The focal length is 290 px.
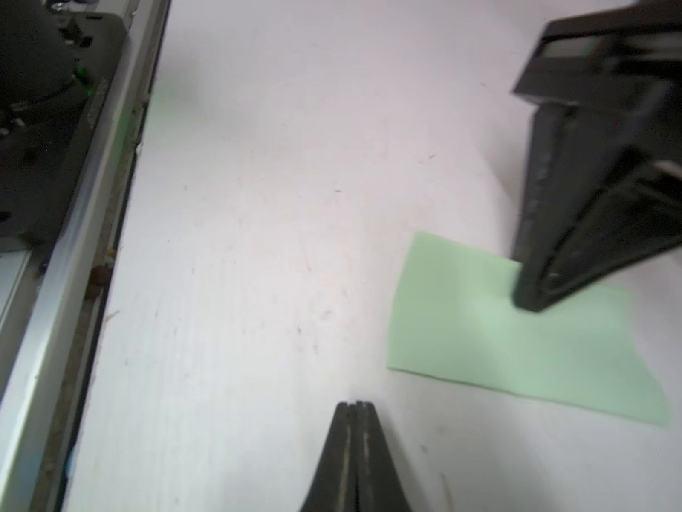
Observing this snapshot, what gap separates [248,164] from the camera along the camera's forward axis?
0.559 feet

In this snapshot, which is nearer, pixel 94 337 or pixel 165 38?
pixel 94 337

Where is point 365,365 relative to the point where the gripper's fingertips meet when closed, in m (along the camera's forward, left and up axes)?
(0.019, -0.007, 0.009)

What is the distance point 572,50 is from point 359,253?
0.12 m

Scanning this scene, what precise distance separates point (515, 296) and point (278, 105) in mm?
186

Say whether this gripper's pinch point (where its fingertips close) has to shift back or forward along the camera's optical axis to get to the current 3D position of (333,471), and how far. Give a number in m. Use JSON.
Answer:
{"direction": "back", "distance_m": 0.028}

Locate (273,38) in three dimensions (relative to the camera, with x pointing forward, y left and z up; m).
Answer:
(0.255, 0.059, 0.180)

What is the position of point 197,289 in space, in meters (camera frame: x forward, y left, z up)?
(0.129, 0.063, -0.014)

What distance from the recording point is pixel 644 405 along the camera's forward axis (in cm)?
11.9

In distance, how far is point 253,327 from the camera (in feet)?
0.40

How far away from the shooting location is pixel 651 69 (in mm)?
87

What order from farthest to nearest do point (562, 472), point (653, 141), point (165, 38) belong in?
point (165, 38) → point (562, 472) → point (653, 141)

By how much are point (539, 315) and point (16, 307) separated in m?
0.23

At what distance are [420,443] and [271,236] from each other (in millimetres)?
106

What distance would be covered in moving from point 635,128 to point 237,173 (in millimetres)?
169

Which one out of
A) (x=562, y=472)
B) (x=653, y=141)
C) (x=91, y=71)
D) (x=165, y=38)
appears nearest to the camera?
(x=653, y=141)

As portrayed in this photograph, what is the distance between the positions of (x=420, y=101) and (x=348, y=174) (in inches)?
4.03

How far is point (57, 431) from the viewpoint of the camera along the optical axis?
10.2 cm

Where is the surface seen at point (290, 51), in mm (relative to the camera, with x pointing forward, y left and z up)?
(245, 42, 162)

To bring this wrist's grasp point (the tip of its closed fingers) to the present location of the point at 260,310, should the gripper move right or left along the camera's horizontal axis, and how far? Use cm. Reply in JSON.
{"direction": "left", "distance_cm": 3.8}

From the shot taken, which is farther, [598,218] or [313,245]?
[313,245]

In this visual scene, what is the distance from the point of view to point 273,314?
12.5 cm

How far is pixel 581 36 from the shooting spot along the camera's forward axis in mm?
112

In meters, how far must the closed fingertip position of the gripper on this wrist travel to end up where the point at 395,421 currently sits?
0.02

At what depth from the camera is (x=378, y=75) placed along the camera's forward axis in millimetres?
239

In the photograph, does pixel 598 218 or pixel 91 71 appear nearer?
pixel 598 218

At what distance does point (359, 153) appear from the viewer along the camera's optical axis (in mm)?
184
